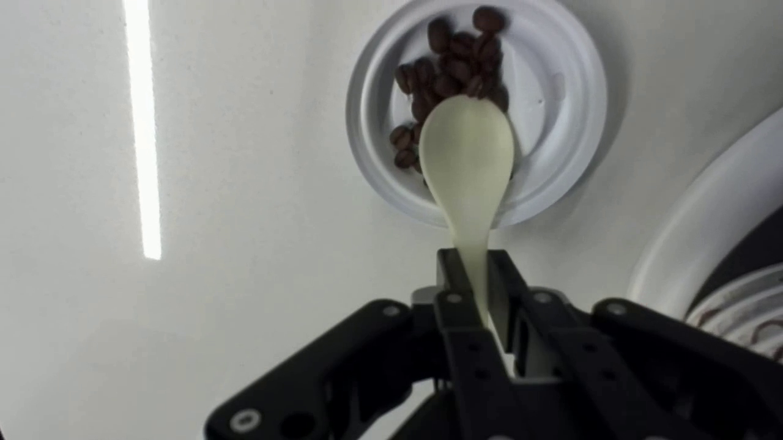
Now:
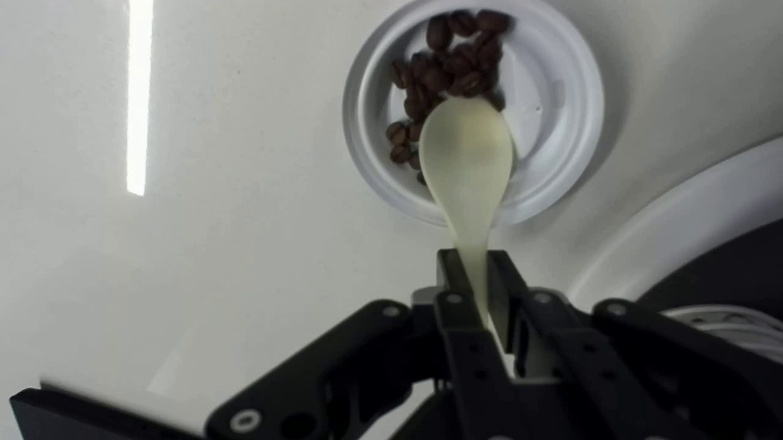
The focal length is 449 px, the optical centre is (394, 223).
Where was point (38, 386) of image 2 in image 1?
out of view
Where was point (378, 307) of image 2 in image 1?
on the gripper
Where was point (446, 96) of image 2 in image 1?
moved
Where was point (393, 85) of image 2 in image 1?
moved
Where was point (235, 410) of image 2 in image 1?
on the gripper
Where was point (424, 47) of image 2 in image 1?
moved
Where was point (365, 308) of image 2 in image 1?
on the gripper
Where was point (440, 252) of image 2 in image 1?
on the gripper
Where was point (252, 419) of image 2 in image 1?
on the gripper
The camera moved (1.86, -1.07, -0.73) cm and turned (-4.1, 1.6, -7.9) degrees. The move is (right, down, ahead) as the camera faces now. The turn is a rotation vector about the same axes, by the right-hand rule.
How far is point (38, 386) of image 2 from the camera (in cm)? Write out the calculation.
Same point in image 1: out of view, so can't triangulate
Depth ≈ 38.7 cm
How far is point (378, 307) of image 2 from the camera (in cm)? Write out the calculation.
Same point in image 1: it moves with the camera, so can't triangulate
Depth ≈ 12.0 cm
